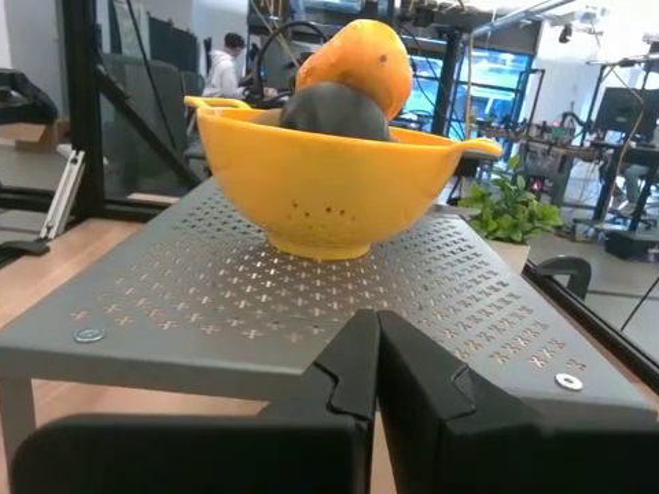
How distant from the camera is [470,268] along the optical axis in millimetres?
269

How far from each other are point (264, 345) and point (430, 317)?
0.264 feet

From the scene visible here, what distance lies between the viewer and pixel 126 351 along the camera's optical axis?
15.0 cm

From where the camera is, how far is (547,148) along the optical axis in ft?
15.411

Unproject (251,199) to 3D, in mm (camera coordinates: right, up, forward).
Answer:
(-39, 24, 229)

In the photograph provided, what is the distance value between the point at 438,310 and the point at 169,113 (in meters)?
2.157

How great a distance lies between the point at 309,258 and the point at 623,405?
0.160 metres

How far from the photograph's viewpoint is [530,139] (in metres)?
4.855

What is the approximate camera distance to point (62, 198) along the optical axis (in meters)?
0.670

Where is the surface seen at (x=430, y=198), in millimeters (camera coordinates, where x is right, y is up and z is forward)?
(57, 27, 249)

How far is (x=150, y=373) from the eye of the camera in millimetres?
148

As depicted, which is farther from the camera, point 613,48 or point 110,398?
point 613,48

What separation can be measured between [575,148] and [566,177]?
0.333 m

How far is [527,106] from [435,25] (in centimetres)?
425.1

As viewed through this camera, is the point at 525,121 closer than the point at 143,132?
No

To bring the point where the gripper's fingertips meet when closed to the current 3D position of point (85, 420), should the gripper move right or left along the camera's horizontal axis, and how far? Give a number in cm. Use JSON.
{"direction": "left", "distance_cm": 3.2}

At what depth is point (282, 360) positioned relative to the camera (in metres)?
0.157

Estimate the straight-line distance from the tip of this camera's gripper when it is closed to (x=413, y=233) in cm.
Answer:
22.5

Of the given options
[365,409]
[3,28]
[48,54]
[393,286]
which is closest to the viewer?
[365,409]

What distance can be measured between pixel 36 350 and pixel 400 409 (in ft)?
0.415

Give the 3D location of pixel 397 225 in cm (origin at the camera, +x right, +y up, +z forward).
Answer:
(3.8, 1.2, 24.6)

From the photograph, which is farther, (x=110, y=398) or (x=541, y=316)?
(x=110, y=398)

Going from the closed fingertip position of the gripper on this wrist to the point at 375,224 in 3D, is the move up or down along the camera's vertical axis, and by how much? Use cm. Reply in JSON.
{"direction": "up", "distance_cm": 3.1}

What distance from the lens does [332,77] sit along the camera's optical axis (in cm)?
23.5

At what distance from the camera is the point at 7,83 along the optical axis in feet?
2.751

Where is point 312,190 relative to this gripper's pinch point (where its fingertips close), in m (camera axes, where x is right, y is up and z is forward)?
(-0.021, 0.046, 0.102)

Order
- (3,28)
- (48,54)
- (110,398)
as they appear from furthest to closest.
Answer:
(48,54) > (3,28) > (110,398)
